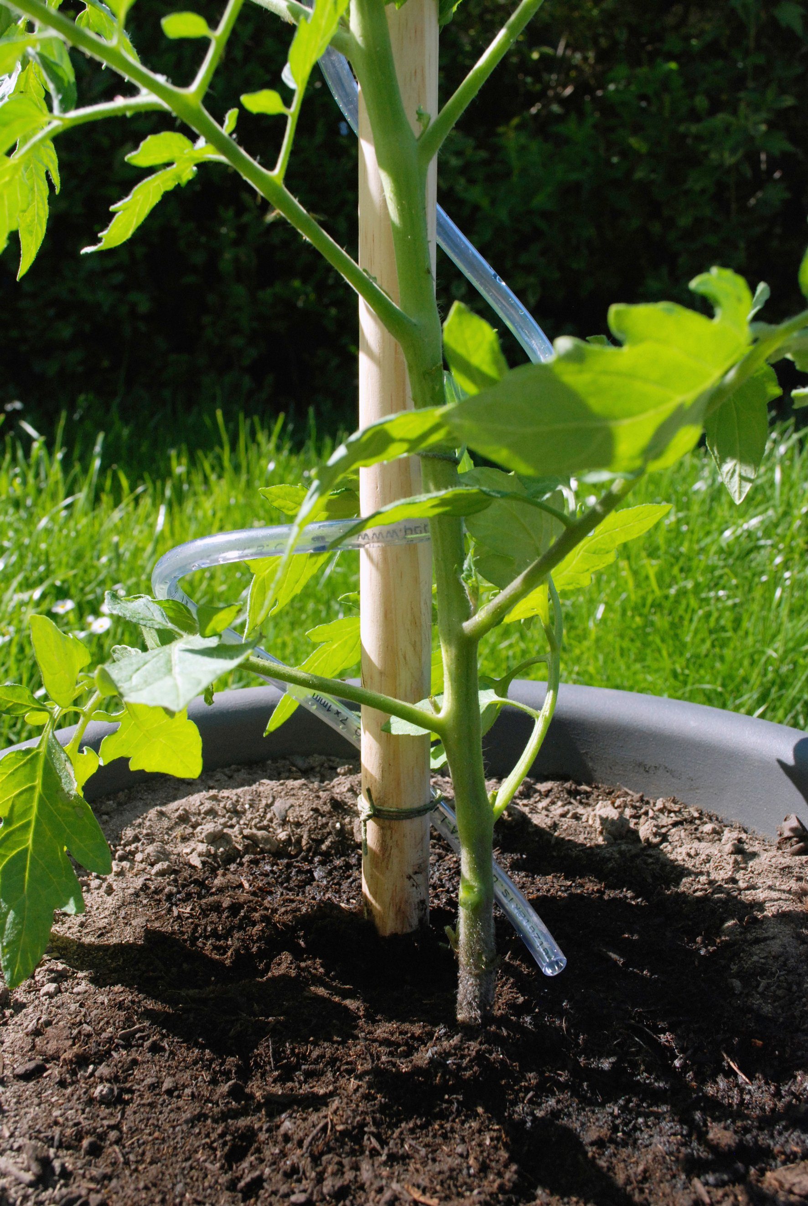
**How wide is the twist tie around stake at (389,813) where the fingers would close on it, in centimeters?**
2.8 cm

**the branching stem at (348,692), width
I need it in centimeters.**
0.6 cm

**Pick the nearer of the sunlit leaf at (742,431) and the twist tie around stake at (389,813).**
the sunlit leaf

